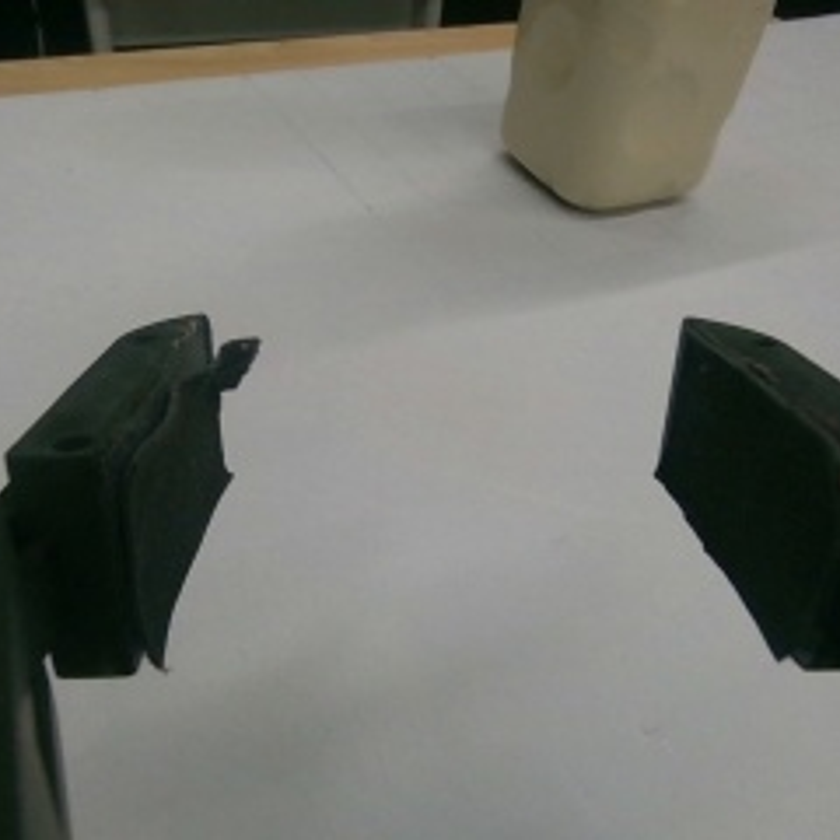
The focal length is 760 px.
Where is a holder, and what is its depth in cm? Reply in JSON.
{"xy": [631, 96], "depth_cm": 29.8}
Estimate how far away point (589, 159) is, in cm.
32.1
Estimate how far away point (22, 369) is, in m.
0.237
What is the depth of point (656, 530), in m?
0.217
